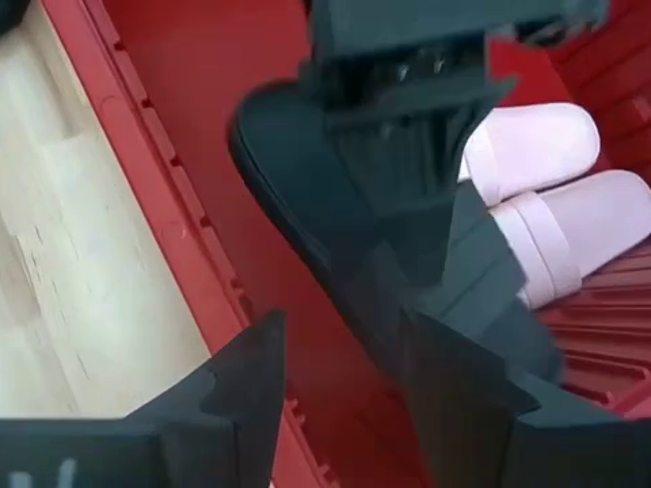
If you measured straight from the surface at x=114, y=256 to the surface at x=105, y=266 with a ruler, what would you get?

Roughly 1.1 centimetres.

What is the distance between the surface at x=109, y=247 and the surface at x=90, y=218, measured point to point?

3.0 centimetres

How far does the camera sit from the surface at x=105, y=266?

Maybe 36.5 centimetres.

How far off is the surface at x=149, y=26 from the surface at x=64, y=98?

About 10.1 centimetres.

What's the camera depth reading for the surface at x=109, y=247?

It's about 36.9 centimetres away.

